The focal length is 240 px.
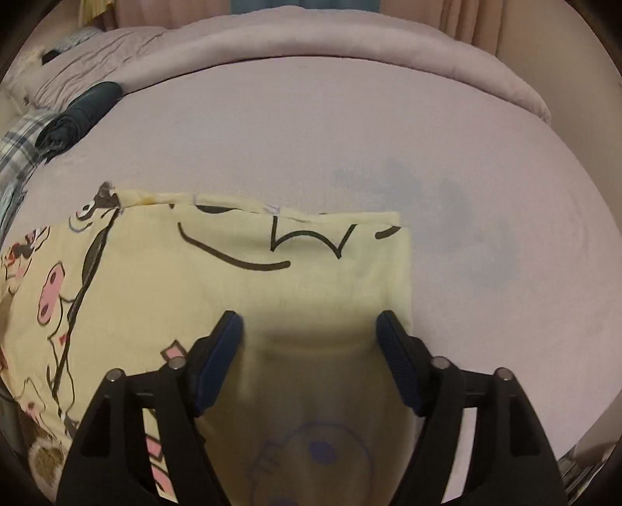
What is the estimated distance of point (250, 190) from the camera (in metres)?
0.162

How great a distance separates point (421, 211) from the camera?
5.98 inches

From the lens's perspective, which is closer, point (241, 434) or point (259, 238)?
point (241, 434)

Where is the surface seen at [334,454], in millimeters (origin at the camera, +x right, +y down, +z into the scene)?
(10, 97, 85)

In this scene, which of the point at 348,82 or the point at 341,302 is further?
the point at 348,82

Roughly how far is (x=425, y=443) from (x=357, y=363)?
0.224 ft

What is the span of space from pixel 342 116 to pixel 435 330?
221 mm

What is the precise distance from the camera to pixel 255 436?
89 mm

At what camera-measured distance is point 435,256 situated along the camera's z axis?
0.432ft

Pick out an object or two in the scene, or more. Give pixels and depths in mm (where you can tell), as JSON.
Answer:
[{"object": "pale yellow cotton pants", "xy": [303, 249], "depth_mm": 137}, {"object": "mauve bed sheet", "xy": [350, 129], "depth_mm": 208}, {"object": "dark rolled garment", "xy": [82, 117]}]

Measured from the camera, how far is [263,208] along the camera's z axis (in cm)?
15.1

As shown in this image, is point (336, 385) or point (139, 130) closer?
point (336, 385)

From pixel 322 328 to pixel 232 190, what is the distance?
11.4 centimetres

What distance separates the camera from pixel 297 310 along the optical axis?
0.392ft

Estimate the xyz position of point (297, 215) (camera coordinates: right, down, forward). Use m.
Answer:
(-0.010, -0.023, 0.148)

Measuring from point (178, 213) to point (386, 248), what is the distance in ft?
0.463

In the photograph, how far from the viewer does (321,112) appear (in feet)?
0.747

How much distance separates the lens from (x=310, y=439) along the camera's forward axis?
8.9 cm
